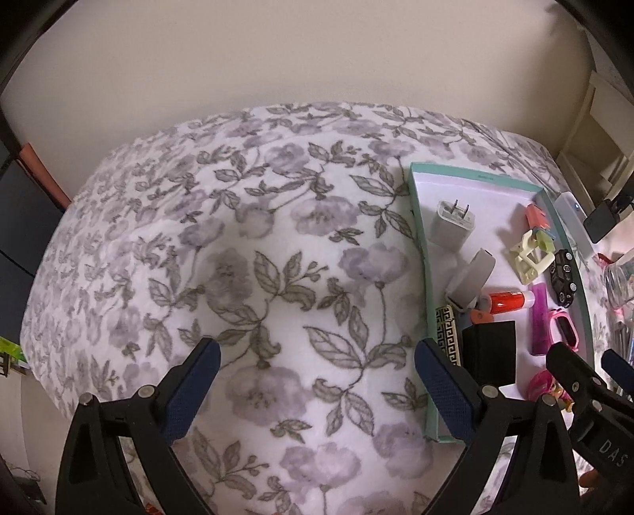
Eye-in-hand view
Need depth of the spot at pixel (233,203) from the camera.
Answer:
It's 302 millimeters away.
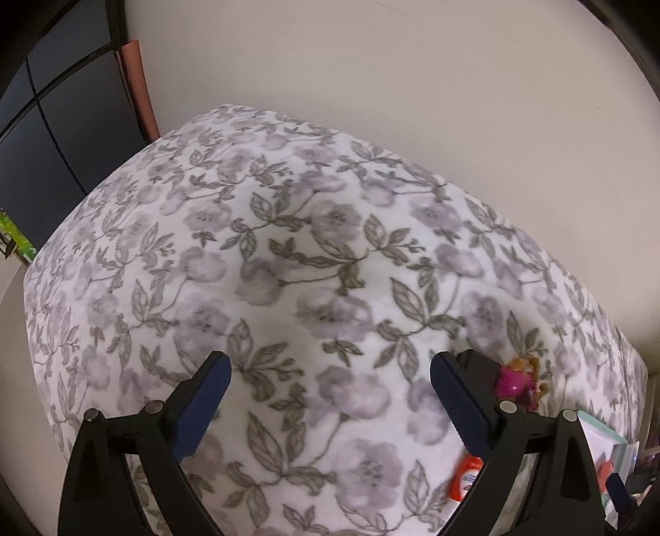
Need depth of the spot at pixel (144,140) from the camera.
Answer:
It's 967 millimeters away.
